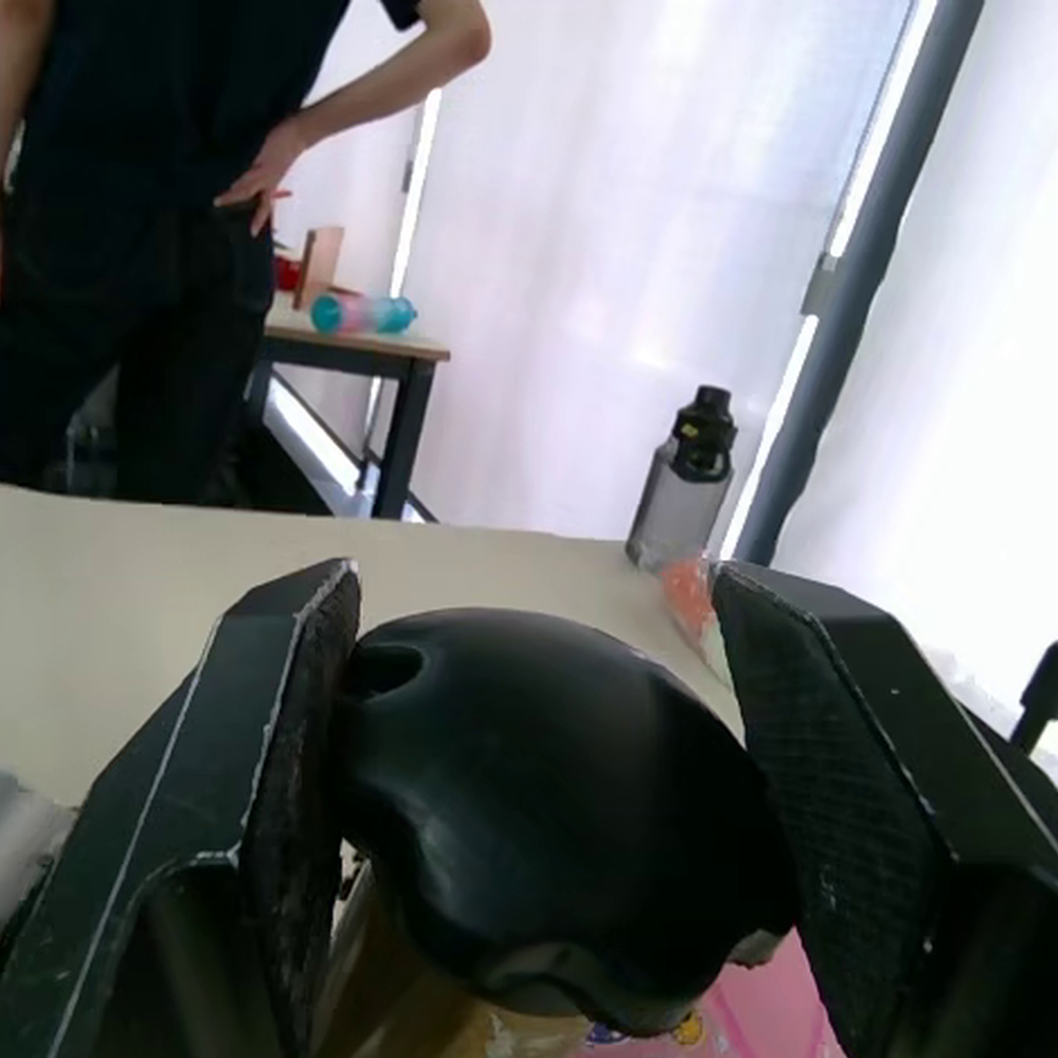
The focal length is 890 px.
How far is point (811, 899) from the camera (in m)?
0.074
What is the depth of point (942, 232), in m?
0.948
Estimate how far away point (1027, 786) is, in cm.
6.1
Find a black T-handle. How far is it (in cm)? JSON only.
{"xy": [552, 813], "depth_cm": 7.0}
